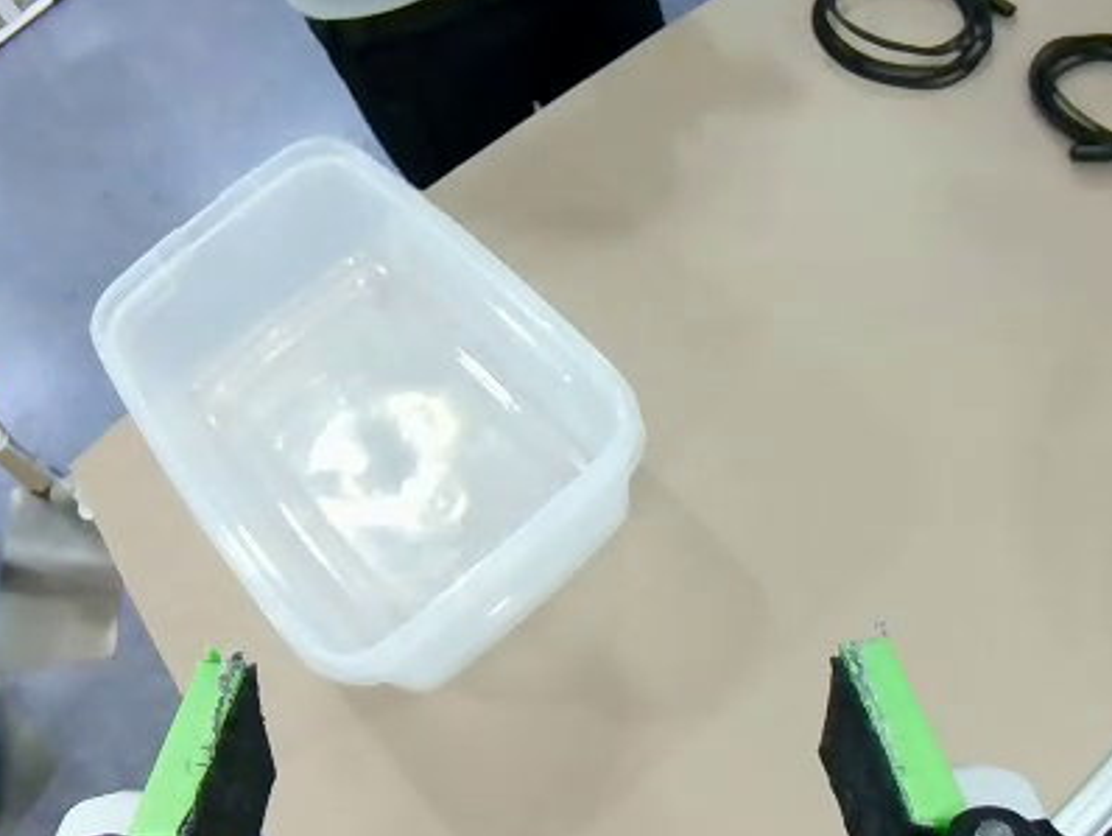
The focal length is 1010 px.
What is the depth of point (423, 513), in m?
0.61
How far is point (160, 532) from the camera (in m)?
0.65
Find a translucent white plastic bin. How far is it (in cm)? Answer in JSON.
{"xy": [403, 448], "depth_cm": 63.7}
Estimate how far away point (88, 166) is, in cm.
238.8
